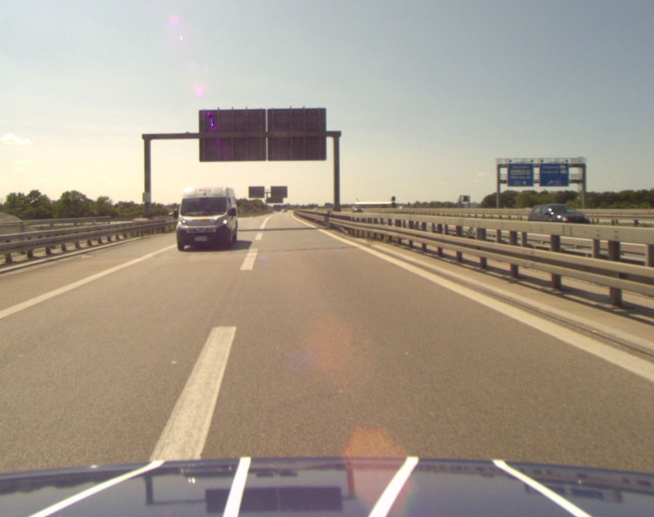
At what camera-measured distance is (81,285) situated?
10.5m

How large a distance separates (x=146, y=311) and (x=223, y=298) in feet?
4.97

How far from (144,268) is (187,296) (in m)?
5.03

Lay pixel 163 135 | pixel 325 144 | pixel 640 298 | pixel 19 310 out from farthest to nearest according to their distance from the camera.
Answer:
pixel 325 144
pixel 163 135
pixel 19 310
pixel 640 298

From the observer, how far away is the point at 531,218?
30.4 m

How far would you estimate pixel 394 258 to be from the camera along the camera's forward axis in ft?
48.3

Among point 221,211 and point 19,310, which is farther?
point 221,211

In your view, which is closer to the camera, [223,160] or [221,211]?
[221,211]

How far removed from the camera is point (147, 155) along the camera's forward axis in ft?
118

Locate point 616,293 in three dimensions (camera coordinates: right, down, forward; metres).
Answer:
(3.33, 0.37, 6.53)

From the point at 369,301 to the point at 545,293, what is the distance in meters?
2.89

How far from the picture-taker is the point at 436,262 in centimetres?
1359

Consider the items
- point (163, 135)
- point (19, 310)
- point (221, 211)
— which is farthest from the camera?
point (163, 135)

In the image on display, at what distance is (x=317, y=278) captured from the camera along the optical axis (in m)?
11.6

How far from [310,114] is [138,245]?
2054 centimetres

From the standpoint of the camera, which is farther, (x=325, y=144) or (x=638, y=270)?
(x=325, y=144)

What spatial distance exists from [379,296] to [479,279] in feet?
8.47

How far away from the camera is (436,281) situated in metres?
11.0

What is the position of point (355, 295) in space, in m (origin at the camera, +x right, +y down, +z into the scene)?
(0.45, 0.65, 9.44)

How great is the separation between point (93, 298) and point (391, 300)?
5.50 m

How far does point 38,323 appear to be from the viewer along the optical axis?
22.9ft

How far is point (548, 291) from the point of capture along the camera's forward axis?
9.14 metres

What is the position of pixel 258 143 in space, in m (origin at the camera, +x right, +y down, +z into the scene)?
(-5.67, -9.33, 39.21)
